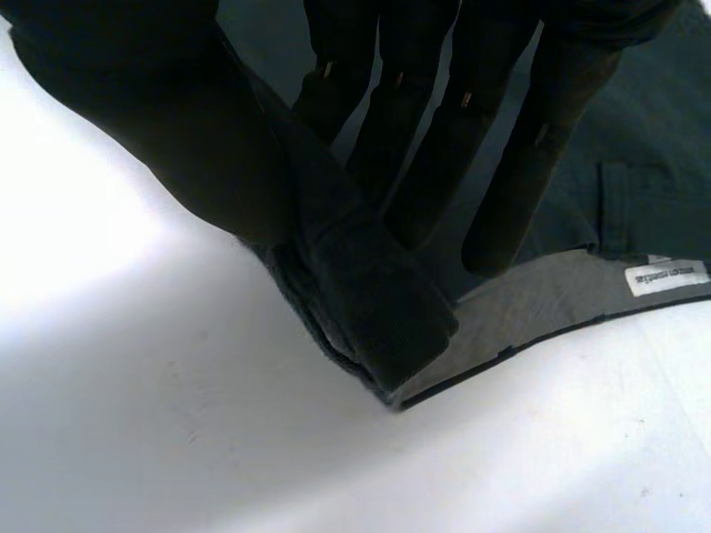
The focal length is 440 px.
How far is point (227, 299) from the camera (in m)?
0.175
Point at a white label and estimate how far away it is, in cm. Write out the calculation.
Location: (664, 277)
Edges: (664, 262), (670, 288)
Apparent size = √((670 - 664)² + (288 - 262)²) = 27 px
True size ≈ 1.7 cm
Depth = focal length · true size / apparent size = 440 · 1.7 / 27 = 27.7 cm
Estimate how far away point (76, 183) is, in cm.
17.4
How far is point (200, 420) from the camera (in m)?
0.161
